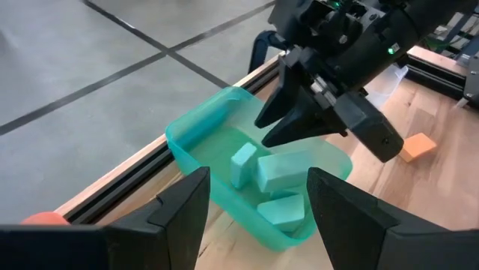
How big a vertical shift, in the gripper's frame, aims the gripper at the small teal block at (281, 211)? Use centimetres.

down 10.9 centimetres

Camera view: the teal bin at (210, 132) left or right of the gripper?

left

find the forward offset of the orange block at (420, 145) from the fingertips along the gripper's axis
Use centimetres.

approximately 24.4 centimetres

How much does the wrist need to advance for the fingertips to be even with the teal bin at (210, 132)? Use centimetres.

approximately 23.0 centimetres

How far in the gripper's pointing direction does the small teal block at (281, 211) lie beyond the fingertips? Use centimetres.

approximately 12.3 centimetres

I need to center on the small teal block at (281, 211). Shift left or right?

right

